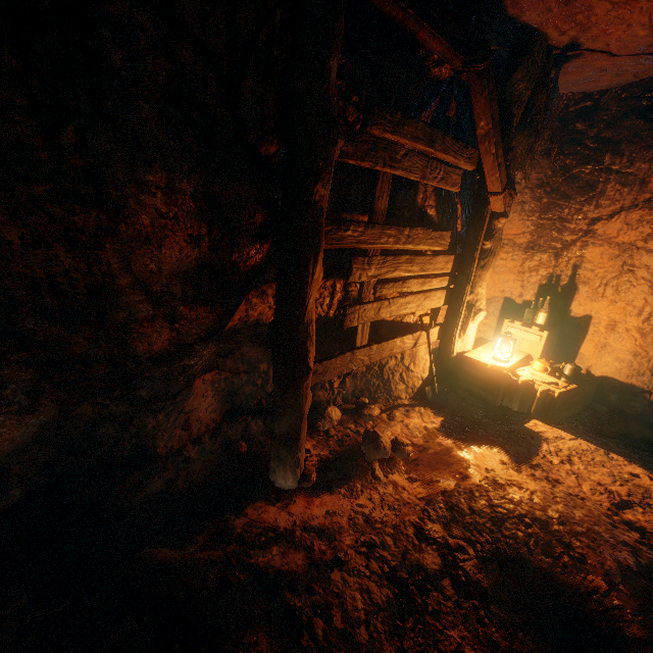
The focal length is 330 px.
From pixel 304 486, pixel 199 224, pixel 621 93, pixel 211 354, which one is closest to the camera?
pixel 199 224

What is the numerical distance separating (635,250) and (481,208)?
2.43 metres

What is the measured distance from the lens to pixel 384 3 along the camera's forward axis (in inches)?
91.7

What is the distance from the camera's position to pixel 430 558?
2.56 metres

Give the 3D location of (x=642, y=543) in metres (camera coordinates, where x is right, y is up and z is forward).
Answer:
(2.65, -1.82, 2.74)

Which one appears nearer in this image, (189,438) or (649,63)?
(189,438)

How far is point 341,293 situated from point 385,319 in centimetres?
80

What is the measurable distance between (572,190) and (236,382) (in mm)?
5961

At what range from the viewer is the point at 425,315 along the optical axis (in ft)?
14.6

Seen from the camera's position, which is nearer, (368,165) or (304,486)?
(368,165)

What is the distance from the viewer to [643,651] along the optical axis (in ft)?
6.75

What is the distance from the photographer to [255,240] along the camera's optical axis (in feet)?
8.75

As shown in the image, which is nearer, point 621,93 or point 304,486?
point 304,486

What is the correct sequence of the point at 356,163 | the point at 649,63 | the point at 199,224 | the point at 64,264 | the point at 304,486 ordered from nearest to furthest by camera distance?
the point at 64,264
the point at 199,224
the point at 356,163
the point at 304,486
the point at 649,63

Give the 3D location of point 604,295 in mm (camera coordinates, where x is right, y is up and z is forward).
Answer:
(4308, 482, 5059)

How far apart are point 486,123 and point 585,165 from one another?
2.98m

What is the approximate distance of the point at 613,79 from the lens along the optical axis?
4.50 m

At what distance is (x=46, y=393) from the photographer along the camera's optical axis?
2.51 m

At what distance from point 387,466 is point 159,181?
129 inches

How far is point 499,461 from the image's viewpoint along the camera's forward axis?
342 centimetres

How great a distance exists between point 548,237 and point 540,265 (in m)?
0.48

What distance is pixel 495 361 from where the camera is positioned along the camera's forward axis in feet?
15.5

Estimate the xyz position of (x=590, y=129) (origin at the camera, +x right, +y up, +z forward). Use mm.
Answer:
(3995, 2990, 4945)
